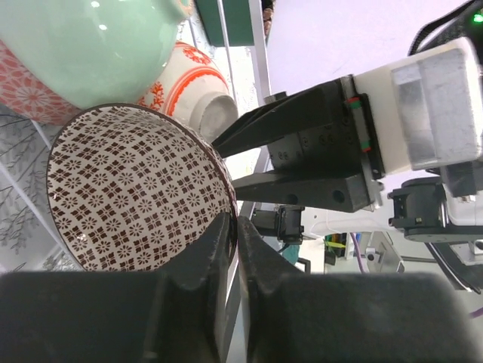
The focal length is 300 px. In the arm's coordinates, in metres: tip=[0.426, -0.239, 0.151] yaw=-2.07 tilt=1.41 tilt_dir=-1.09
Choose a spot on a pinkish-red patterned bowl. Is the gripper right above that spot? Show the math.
Pinkish-red patterned bowl: at (138, 185)
Where the gripper would land: (81, 217)
Offset right in the image ≈ 0.017 m
Offset up in the image ≈ 0.019 m
Image right, in the arm's axes = (cos(yaw), sin(yaw)) = (cos(-2.07), sin(-2.07)) = (-0.479, -0.878)
Image up, in the arm's axes = (-sin(yaw), cos(yaw)) = (0.878, -0.479)
Move = offset right · image right + offset up · image up = 0.017 · (-0.479, -0.878) + 0.019 · (0.878, -0.479) = (0.009, -0.024) m
New position = tip + move = (0.426, -0.239) + (0.009, -0.024) = (0.435, -0.263) m
Length of the move = √(0.009² + (-0.024)²) = 0.026 m
Lined up (within 0.02 m)? 0.026 ≥ 0.02, so no
